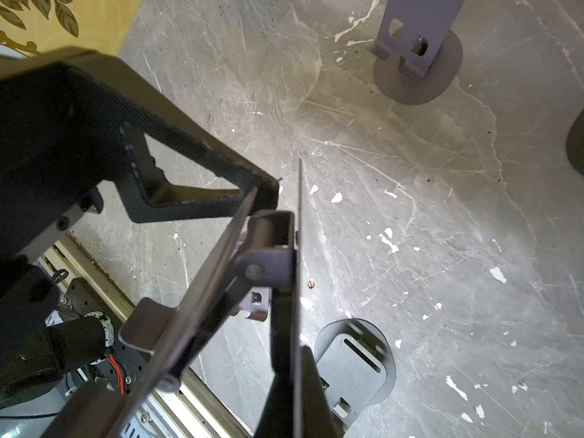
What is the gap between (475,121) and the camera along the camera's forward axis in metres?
0.25

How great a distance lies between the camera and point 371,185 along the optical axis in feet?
0.90

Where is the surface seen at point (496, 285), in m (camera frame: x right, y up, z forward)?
(0.192, -0.058, 0.231)

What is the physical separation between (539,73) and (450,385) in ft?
0.95

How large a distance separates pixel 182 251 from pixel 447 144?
0.35m

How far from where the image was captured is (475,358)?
23.2 centimetres

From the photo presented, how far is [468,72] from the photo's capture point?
0.830 ft

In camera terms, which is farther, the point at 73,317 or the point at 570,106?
the point at 73,317

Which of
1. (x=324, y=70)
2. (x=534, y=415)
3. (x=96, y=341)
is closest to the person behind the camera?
(x=534, y=415)

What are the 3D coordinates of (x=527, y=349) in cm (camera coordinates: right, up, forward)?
(21.1, -11.0, 22.0)

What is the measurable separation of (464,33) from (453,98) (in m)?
0.06

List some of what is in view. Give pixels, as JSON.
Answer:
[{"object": "hinge", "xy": [254, 269]}]

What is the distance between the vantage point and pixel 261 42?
0.34 metres

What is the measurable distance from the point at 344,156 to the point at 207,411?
34.5cm

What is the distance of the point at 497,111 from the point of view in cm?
24.2

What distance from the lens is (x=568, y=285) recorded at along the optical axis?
21.5 cm

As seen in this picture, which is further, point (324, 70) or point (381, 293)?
point (324, 70)

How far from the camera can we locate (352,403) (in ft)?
0.82
